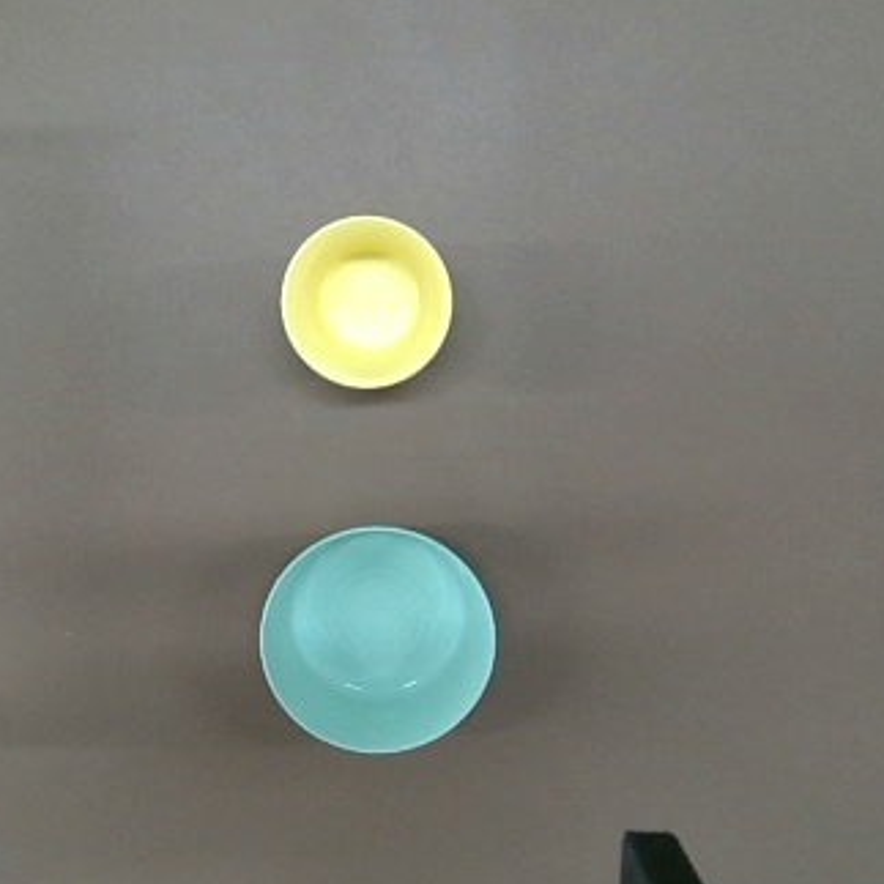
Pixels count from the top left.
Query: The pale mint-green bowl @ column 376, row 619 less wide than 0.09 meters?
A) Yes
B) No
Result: B)
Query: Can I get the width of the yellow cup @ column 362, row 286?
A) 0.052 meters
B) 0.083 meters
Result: B)
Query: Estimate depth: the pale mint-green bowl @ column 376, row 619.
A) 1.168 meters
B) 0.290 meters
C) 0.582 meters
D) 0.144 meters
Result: C)
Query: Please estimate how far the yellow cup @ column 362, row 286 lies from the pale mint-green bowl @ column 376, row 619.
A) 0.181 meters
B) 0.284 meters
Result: A)
